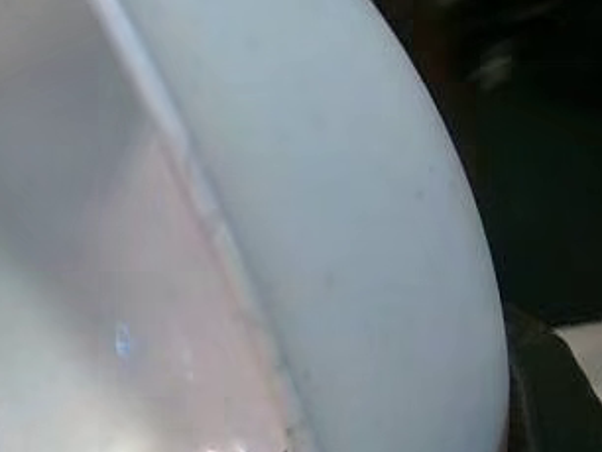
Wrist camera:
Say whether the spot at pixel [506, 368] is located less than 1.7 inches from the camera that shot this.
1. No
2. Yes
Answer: 1
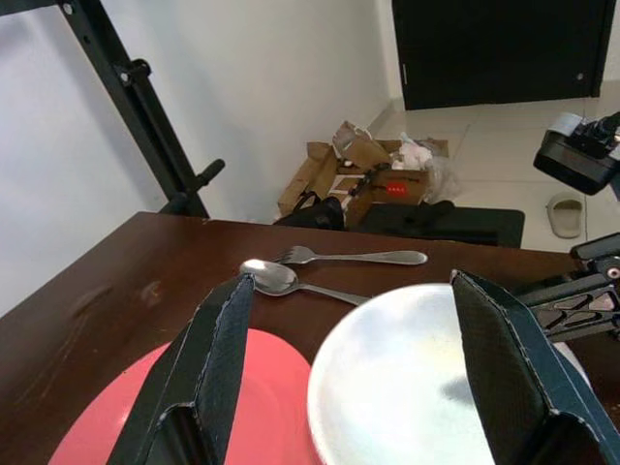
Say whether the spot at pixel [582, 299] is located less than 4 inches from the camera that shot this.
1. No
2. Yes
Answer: 1
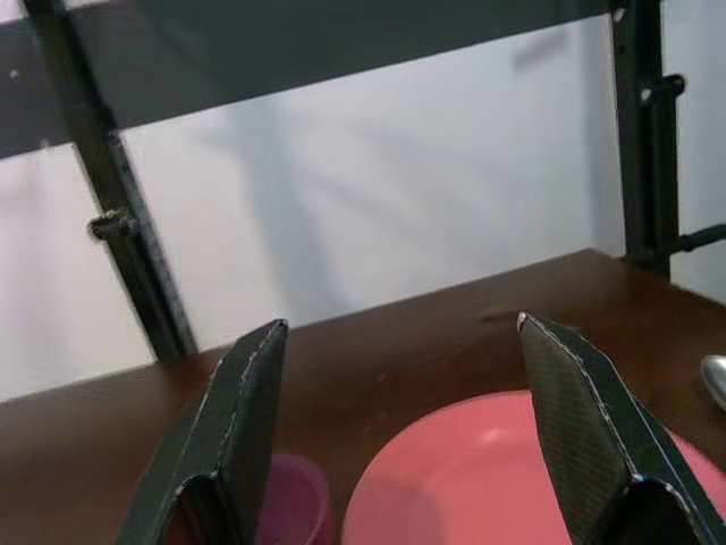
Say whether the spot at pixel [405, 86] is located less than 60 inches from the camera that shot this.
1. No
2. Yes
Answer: 2
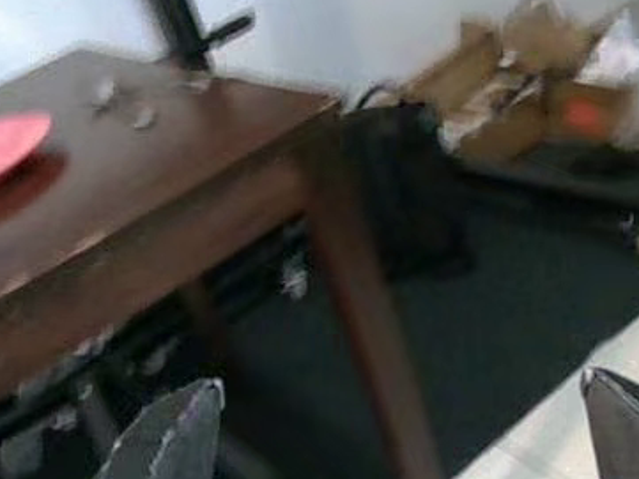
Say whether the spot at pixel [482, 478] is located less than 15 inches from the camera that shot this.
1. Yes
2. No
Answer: 2
